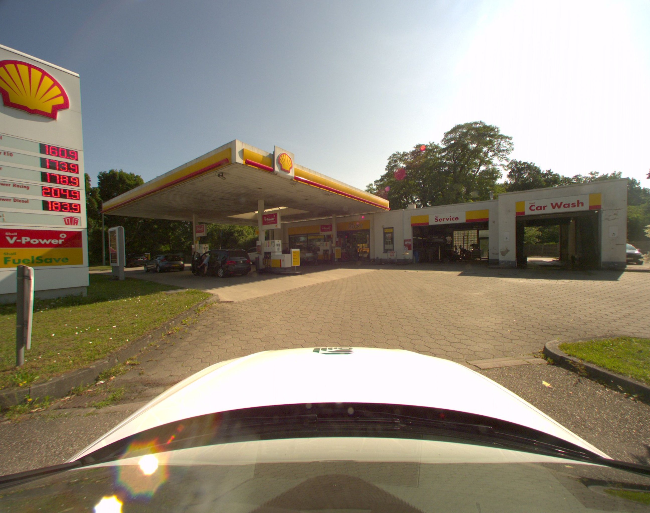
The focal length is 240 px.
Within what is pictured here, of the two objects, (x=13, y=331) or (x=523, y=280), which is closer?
(x=13, y=331)

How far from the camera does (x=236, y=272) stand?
13.7 meters

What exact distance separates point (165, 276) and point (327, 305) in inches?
501

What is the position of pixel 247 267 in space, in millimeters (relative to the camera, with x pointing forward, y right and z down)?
(14170, -4806, 743)

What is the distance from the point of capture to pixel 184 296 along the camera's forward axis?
7778 mm

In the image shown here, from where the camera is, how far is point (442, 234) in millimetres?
21288

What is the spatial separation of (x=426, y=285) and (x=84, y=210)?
12.0 metres

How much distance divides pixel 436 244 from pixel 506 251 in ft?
25.3

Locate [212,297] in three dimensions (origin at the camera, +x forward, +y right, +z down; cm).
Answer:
(760, -366, 131)

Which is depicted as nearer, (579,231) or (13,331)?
(13,331)

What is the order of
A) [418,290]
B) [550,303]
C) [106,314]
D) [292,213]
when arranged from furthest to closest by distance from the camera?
1. [292,213]
2. [418,290]
3. [550,303]
4. [106,314]

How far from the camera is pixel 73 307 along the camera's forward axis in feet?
21.5

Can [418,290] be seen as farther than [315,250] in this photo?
No

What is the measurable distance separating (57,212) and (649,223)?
12.6 metres

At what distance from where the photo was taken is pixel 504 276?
10.9m

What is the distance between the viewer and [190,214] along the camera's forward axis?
21374mm

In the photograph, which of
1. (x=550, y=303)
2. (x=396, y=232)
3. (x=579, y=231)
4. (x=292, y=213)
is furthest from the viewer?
(x=292, y=213)

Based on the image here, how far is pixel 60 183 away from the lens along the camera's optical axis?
7.34 m

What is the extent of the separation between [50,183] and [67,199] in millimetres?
537

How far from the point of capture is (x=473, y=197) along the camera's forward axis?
39.4 m

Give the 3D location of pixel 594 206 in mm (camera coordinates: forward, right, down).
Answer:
(12693, 13845, -2484)

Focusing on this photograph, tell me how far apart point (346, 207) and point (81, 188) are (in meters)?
15.1

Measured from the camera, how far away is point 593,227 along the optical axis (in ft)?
50.5
